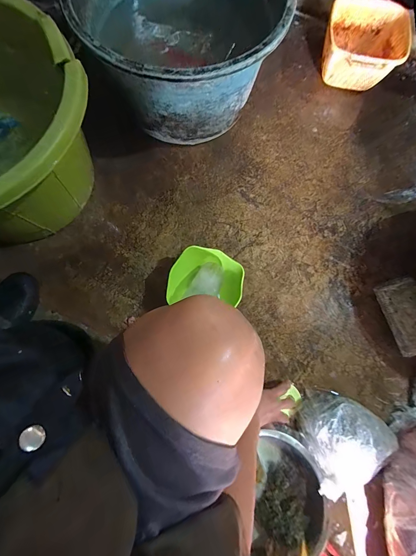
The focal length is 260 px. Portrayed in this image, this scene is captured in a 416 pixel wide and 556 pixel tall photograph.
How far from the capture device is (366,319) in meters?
0.672

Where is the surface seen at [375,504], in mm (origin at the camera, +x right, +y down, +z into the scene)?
(361, 488, 587)

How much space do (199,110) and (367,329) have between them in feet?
2.218

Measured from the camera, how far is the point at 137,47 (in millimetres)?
647

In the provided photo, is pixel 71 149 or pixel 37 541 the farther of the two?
pixel 71 149

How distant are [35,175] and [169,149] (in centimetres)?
42.8

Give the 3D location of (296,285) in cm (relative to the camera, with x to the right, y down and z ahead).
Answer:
(23.0, 2.0, 69.1)

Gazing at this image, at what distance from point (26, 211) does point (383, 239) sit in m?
0.860

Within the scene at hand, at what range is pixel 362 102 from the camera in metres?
0.815

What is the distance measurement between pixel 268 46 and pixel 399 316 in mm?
660

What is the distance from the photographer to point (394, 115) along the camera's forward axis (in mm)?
812

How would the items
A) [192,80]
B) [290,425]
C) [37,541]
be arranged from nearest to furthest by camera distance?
1. [37,541]
2. [192,80]
3. [290,425]

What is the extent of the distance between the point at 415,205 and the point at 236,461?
82.5cm

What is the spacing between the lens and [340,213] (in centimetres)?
73.4

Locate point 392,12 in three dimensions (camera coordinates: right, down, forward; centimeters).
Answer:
(52.5, -76.0, 73.6)

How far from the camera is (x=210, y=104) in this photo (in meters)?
0.605

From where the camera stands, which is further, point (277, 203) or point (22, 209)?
point (277, 203)

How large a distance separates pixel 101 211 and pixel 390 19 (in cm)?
100.2

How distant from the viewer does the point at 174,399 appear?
0.214 m

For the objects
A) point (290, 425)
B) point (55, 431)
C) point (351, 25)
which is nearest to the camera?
point (55, 431)

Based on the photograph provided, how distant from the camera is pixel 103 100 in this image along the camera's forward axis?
64.8 centimetres

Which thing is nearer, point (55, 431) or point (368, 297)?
point (55, 431)

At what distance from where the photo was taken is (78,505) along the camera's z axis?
0.165 m
